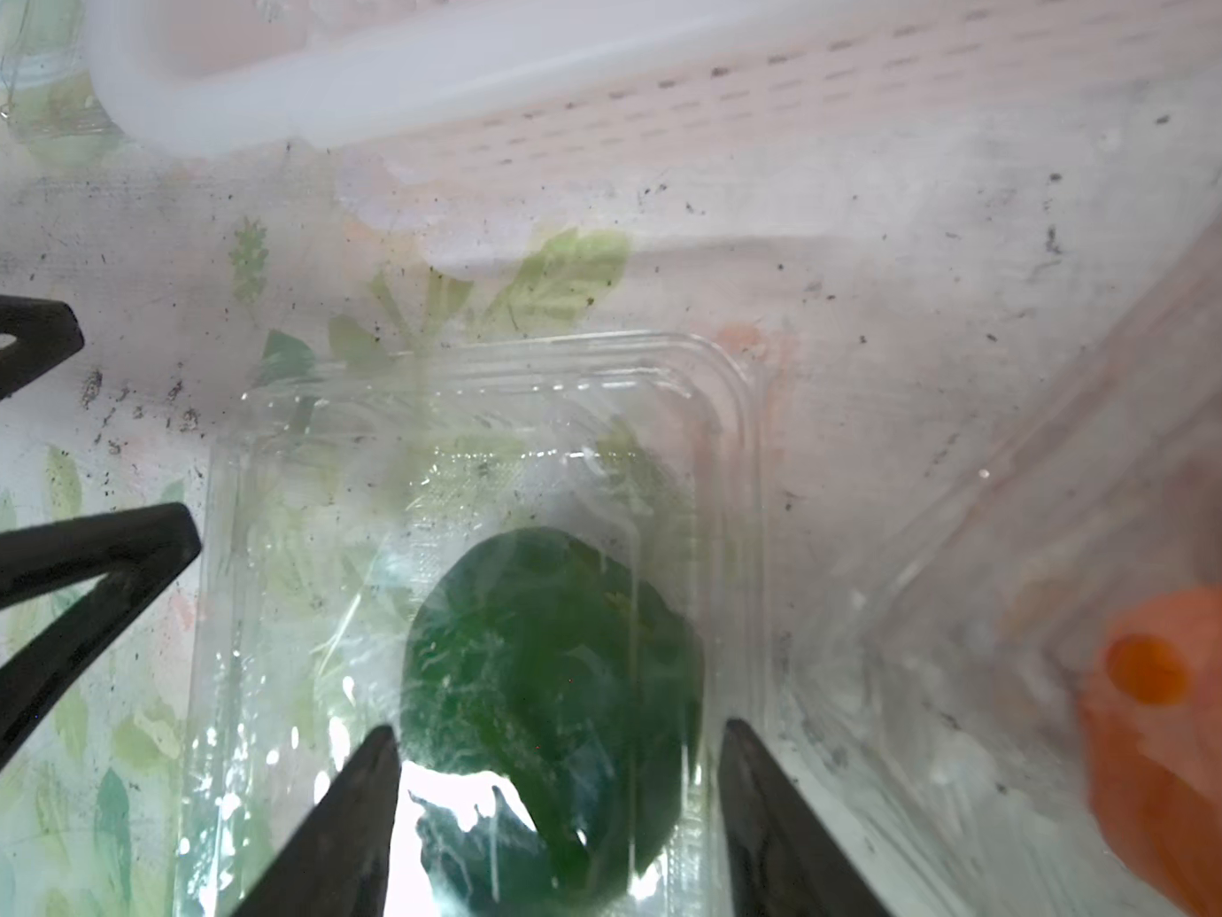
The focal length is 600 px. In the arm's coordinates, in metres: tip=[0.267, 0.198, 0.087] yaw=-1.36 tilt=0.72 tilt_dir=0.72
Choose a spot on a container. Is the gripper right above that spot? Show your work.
Container: pixel (596, 439)
Where the gripper would land: (667, 642)
Error right in the image: about -0.020 m
Error up in the image: about 0.054 m
Image right, in the arm's axes = (cos(yaw), sin(yaw)) = (cos(-1.36), sin(-1.36)) = (0.209, -0.978)
Image up, in the arm's axes = (-sin(yaw), cos(yaw)) = (0.978, 0.209)
Move = error right * image right + error up * image up = -0.020 * (0.209, -0.978) + 0.054 * (0.978, 0.209) = (0.049, 0.031) m
Target = tip + move = (0.267, 0.198) + (0.049, 0.031) = (0.316, 0.229) m
Distance to move = sqrt(0.049^2 + 0.031^2) = 0.058 m
Lined up (within 0.02 m)? 0.058 >= 0.02, so no
